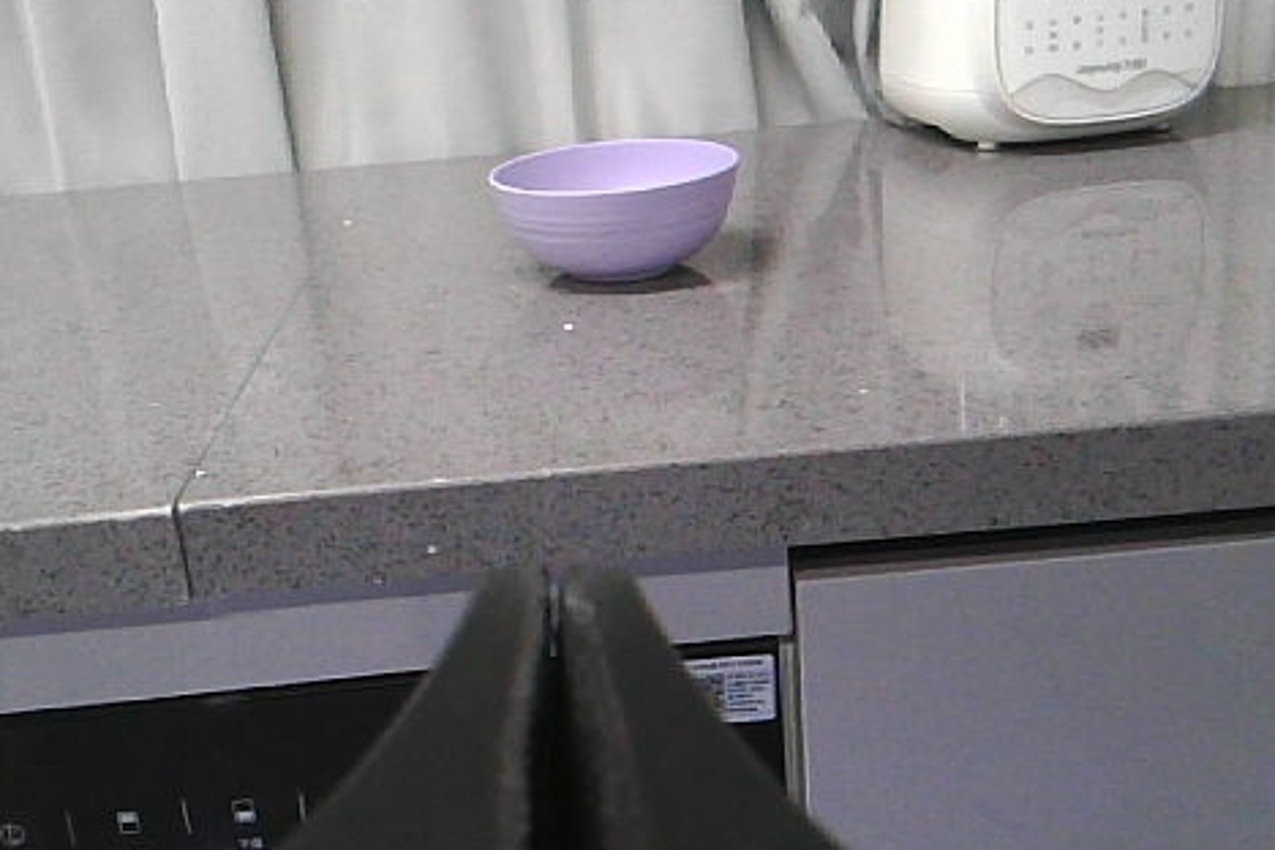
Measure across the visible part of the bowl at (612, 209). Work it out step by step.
True size ≈ 11.5 cm
Edge pixels: (502, 209), (726, 209)
Apparent size = 726 - 502 = 224 px
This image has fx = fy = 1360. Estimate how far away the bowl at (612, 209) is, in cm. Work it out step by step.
Distance = focal length × true size / apparent size = 1360 × 11.5 / 224 = 69.8 cm
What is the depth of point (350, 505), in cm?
50.5
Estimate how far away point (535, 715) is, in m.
0.093
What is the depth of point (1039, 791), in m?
0.568
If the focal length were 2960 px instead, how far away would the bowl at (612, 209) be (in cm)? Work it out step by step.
Distance = focal length × true size / apparent size = 2960 × 11.5 / 224 = 152.0 cm
